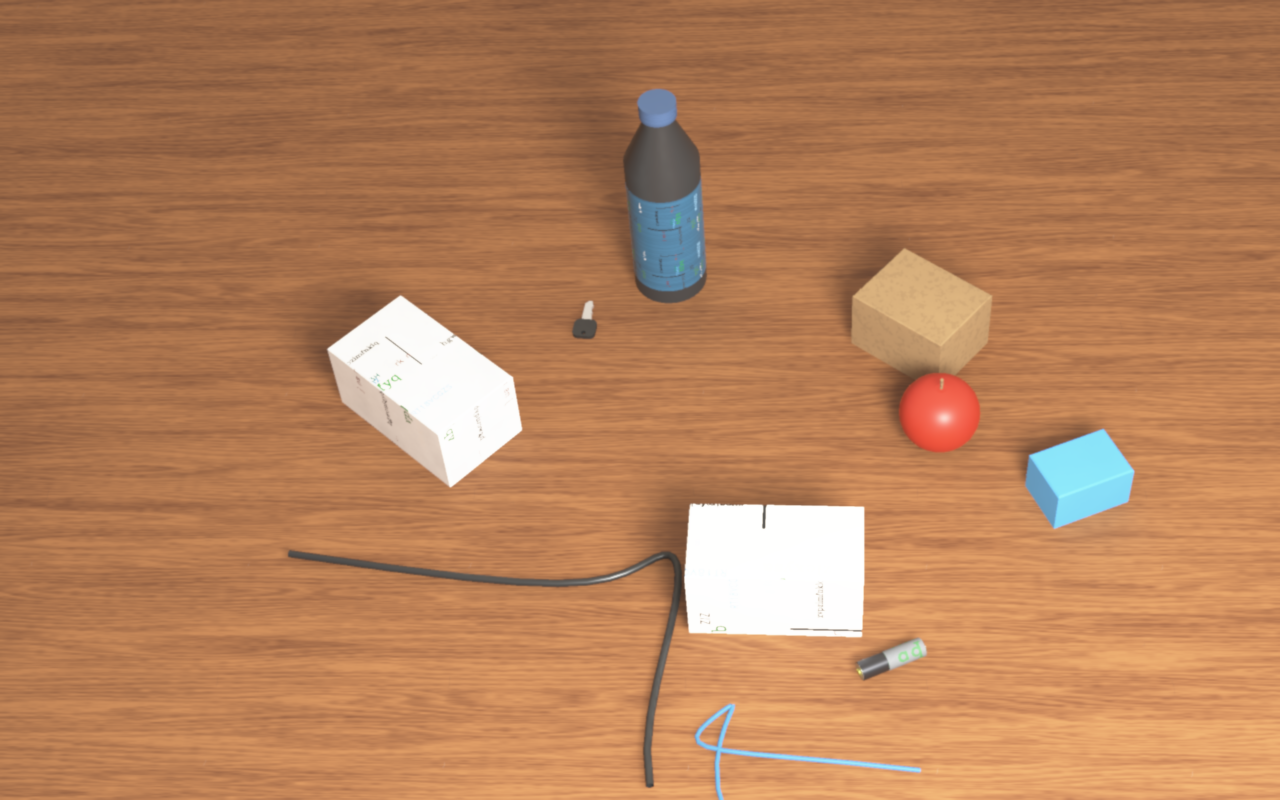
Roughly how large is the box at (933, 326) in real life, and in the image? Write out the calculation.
Actual size ≈ 10.6 cm
Endpoints: (863, 286), (977, 351)
Size in pixels = √((977 − 863)² + (351 − 286)²) = 131 px
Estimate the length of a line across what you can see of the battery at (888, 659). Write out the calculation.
Actual size ≈ 5.2 cm
Endpoints: (857, 672), (924, 645)
Size in pixels = √((924 − 857)² + (672 − 645)²) = 72 px
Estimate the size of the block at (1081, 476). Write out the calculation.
Actual size ≈ 7.3 cm
Endpoints: (1032, 495), (1126, 461)
Size in pixels = √((1126 − 1032)² + (495 − 461)²) = 100 px
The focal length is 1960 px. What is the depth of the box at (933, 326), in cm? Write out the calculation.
Depth = focal length × actual size ÷ size in pixels = 1960 × 10.6 ÷ 131 = 158.6 cm
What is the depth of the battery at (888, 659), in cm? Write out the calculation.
Depth = focal length × actual size ÷ size in pixels = 1960 × 5.2 ÷ 72 = 141.6 cm
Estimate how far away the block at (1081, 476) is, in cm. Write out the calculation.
Depth = focal length × actual size ÷ size in pixels = 1960 × 7.3 ÷ 100 = 143.1 cm
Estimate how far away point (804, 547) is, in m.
1.385
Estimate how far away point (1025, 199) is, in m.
1.696
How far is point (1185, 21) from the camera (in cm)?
183.5
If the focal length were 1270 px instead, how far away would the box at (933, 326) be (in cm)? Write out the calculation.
Depth = focal length × actual size ÷ size in pixels = 1270 × 10.6 ÷ 131 = 102.8 cm
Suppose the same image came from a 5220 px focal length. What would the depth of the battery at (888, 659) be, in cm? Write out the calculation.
Depth = focal length × actual size ÷ size in pixels = 5220 × 5.2 ÷ 72 = 377.0 cm
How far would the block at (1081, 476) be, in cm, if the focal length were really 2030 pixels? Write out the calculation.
Depth = focal length × actual size ÷ size in pixels = 2030 × 7.3 ÷ 100 = 148.2 cm
